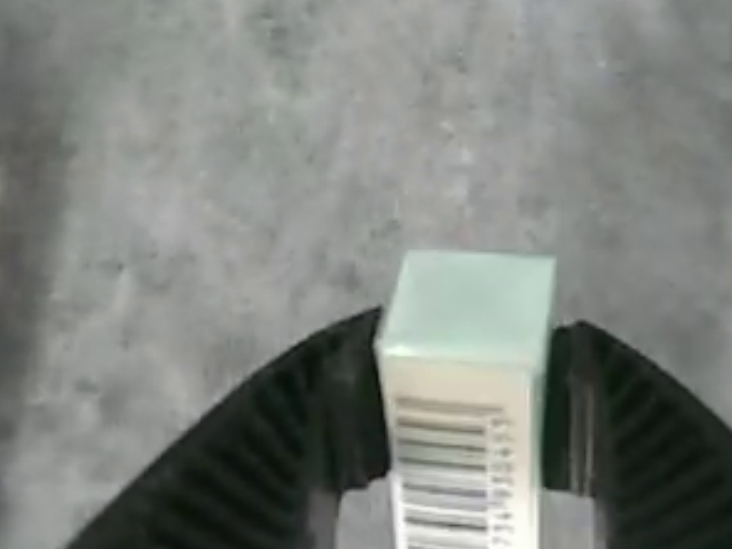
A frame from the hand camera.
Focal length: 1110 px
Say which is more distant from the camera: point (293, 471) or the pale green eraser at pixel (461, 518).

the pale green eraser at pixel (461, 518)

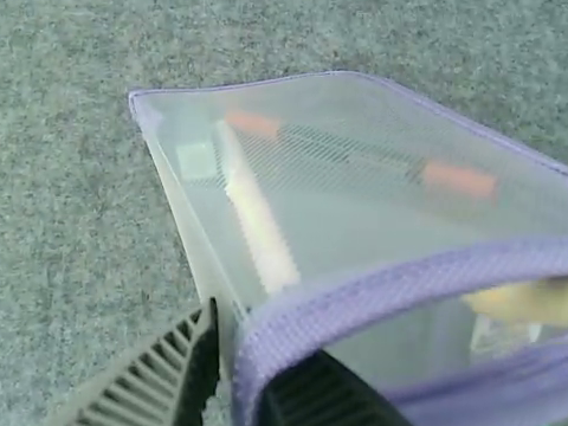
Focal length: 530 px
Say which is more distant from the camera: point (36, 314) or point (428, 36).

point (428, 36)

